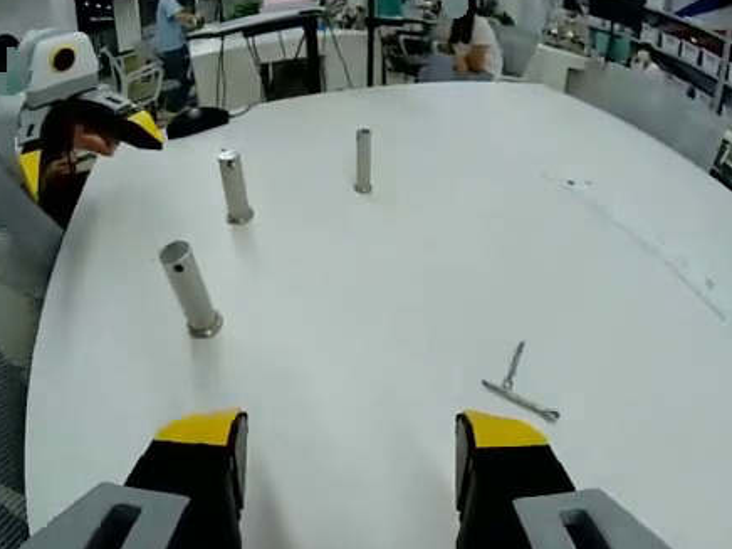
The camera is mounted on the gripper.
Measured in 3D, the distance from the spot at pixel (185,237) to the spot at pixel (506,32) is 2.99 meters.
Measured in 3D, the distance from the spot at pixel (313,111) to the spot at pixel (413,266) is 0.41 meters.
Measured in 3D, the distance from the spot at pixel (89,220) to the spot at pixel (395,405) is 0.37 meters.
